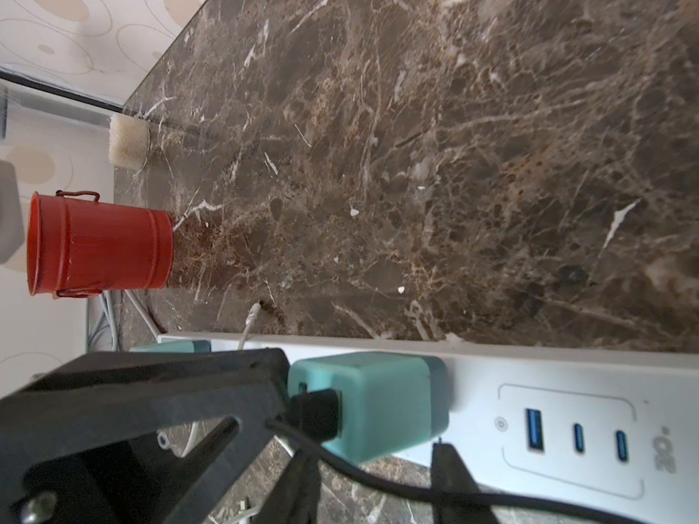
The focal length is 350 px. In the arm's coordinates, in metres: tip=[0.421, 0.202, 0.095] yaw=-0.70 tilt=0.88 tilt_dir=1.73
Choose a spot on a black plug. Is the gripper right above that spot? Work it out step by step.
Black plug: pixel (315, 413)
Where the gripper would land: (467, 415)
Offset right in the picture ≈ -0.019 m
Offset up in the picture ≈ 0.009 m
Picture right, in the arm's axes = (cos(yaw), sin(yaw)) = (cos(-0.70), sin(-0.70)) = (0.765, -0.644)
Picture up, in the arm's axes = (-sin(yaw), cos(yaw)) = (0.644, 0.765)
Move = offset right · picture right + offset up · picture up = -0.019 · (0.765, -0.644) + 0.009 · (0.644, 0.765) = (-0.009, 0.019) m
Goal = tip + move = (0.421, 0.202) + (-0.009, 0.019) = (0.412, 0.221) m
Length of the move = √((-0.009)² + 0.019²) = 0.021 m
Lined up (within 0.02 m)? 0.021 ≥ 0.02, so no
